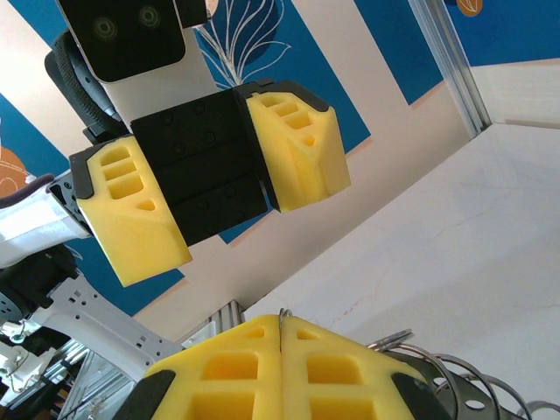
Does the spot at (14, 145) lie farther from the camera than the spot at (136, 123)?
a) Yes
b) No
a
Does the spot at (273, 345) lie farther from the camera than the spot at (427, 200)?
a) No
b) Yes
a
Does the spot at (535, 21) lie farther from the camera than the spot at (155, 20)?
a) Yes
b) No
a
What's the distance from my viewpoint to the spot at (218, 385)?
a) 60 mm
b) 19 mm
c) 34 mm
a
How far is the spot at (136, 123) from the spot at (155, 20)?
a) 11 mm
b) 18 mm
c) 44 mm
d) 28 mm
c
